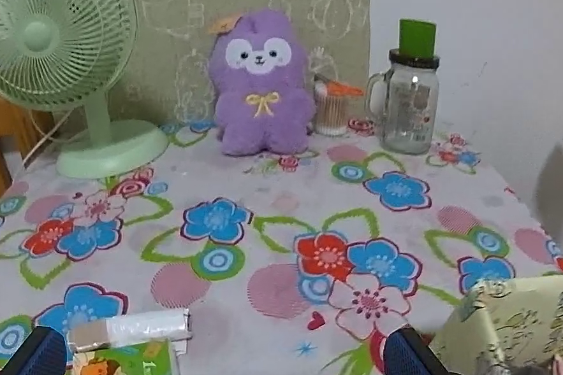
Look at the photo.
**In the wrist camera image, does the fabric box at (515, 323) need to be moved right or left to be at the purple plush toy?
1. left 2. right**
1

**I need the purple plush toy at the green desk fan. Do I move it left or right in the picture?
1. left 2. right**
1

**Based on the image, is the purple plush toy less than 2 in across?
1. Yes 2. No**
2

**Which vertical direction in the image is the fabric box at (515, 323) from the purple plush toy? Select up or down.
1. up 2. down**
2

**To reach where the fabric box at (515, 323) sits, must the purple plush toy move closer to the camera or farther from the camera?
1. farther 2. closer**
2

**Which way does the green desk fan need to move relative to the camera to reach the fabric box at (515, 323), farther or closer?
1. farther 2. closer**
2

